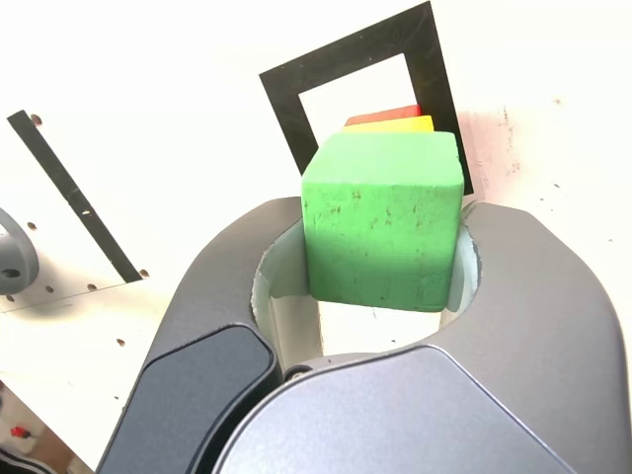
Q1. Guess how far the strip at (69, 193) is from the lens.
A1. around 11.7 in

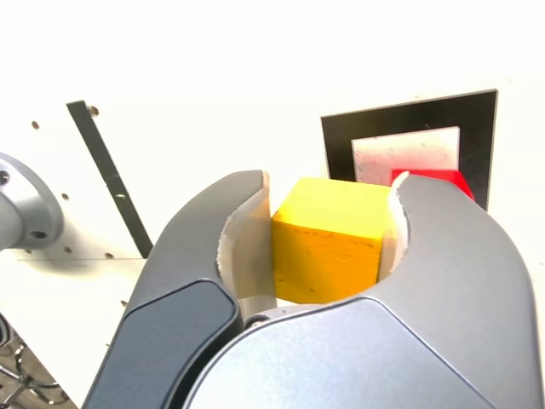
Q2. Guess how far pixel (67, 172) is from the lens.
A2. around 11.4 in

